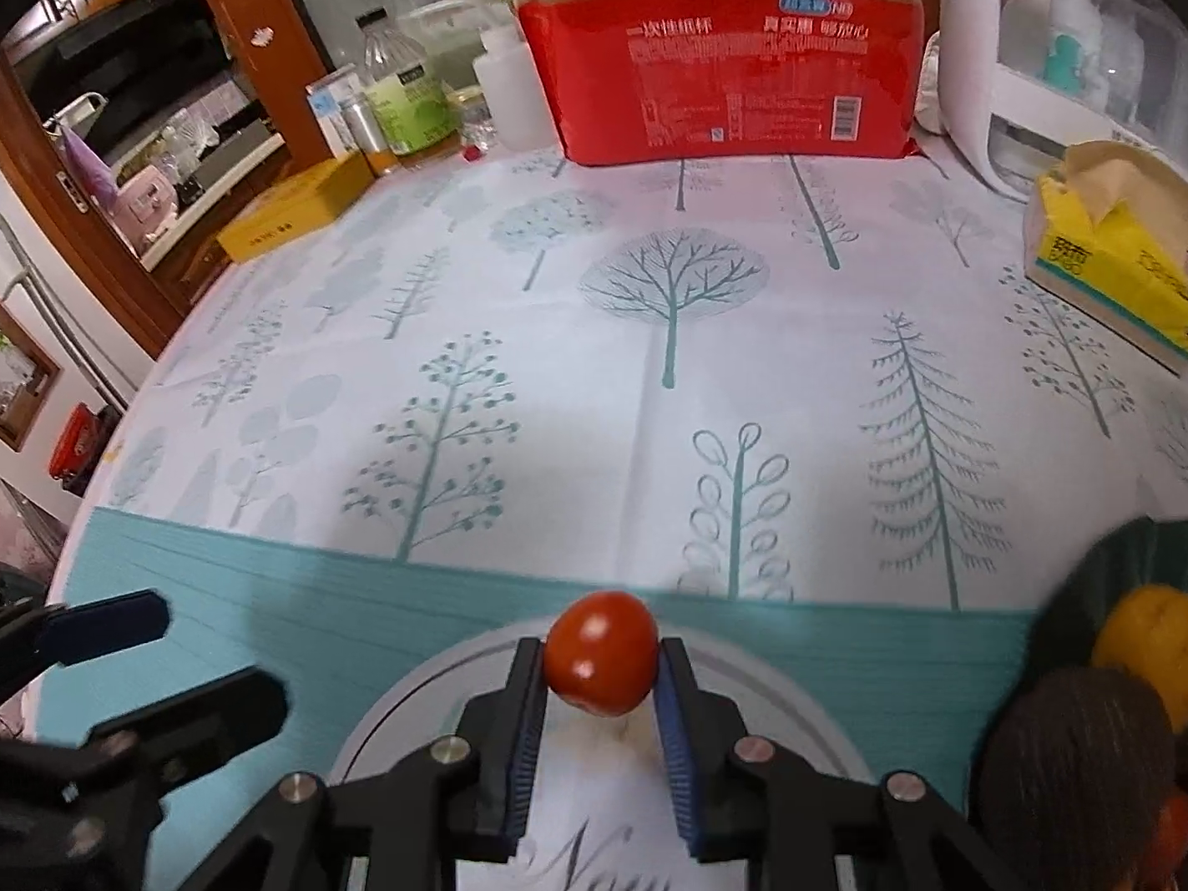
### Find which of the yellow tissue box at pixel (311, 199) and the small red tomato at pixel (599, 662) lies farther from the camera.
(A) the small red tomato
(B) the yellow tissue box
B

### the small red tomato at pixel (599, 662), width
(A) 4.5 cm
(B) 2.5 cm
B

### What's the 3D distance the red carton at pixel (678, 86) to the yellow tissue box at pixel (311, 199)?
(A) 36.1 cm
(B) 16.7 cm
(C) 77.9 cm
A

